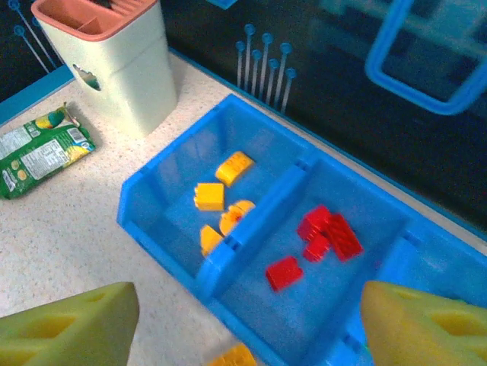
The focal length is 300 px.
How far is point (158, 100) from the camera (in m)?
0.514
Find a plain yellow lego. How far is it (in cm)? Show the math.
Pixel: (237, 164)
Edges: (226, 160), (240, 175)
Span in pixels = sqrt((240 - 226)^2 + (175 - 160)^2) = 21 px
True span ≈ 3.4 cm
Distance = focal length * true span / span in pixels = 300 * 3.4 / 21 = 48.6 cm
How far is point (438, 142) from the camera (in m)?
0.416
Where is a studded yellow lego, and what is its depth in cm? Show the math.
Pixel: (208, 194)
Edges: (194, 196), (224, 196)
Span in pixels = 224 - 194 = 30 px
True span ≈ 4.4 cm
Distance = focal length * true span / span in pixels = 300 * 4.4 / 30 = 44.0 cm
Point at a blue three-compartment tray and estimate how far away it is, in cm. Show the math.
Pixel: (305, 324)
Edges: (243, 341), (353, 171)
Span in pixels = sqrt((353 - 243)^2 + (341 - 171)^2) = 202 px
True span ≈ 24.1 cm
Distance = focal length * true span / span in pixels = 300 * 24.1 / 202 = 35.8 cm
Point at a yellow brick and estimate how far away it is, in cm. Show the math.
Pixel: (210, 238)
Edges: (201, 245), (215, 230)
Span in pixels = sqrt((215 - 201)^2 + (245 - 230)^2) = 21 px
True span ≈ 2.8 cm
Distance = focal length * true span / span in pixels = 300 * 2.8 / 21 = 40.0 cm
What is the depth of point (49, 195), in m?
0.479
